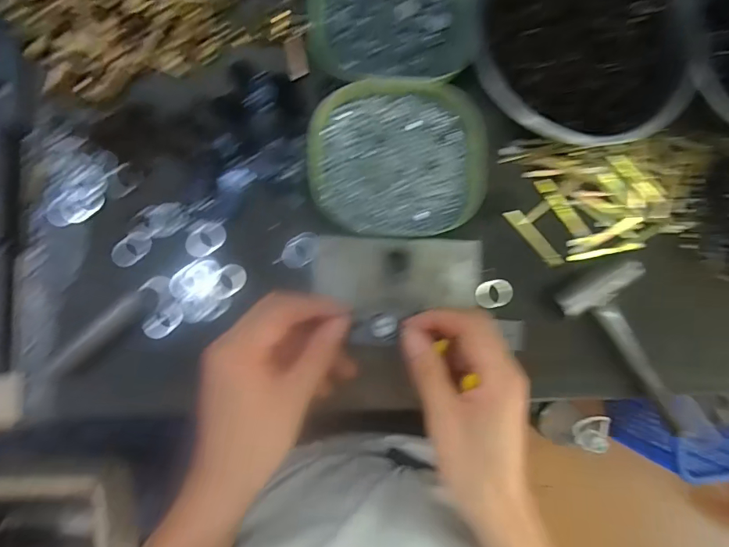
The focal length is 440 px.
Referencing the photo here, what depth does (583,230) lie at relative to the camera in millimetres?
425

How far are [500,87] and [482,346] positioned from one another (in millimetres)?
230

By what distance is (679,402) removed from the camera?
1064 millimetres

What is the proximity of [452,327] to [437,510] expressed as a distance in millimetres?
161

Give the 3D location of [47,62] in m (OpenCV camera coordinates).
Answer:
(-0.283, -0.188, 0.401)

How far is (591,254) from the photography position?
0.42 meters

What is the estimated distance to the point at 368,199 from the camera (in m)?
0.41

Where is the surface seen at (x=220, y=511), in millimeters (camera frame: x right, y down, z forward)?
(-93, 155, 290)

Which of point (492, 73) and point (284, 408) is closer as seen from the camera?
point (284, 408)

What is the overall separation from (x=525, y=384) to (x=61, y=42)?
480mm

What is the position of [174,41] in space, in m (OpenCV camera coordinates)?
(-0.170, -0.209, 0.401)

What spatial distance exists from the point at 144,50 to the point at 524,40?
13.26 inches

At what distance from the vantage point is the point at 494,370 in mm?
295

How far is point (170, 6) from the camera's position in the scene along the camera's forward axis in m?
0.39

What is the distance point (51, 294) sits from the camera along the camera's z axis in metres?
0.40

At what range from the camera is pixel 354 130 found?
0.41 meters

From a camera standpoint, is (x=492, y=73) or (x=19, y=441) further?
(x=19, y=441)

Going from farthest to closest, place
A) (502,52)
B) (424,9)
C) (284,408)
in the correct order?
(424,9), (502,52), (284,408)

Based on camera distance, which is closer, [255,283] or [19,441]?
[255,283]

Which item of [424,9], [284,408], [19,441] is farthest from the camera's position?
[19,441]

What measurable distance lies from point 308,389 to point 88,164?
0.29 m

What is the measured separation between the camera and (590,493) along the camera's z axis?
1701 millimetres
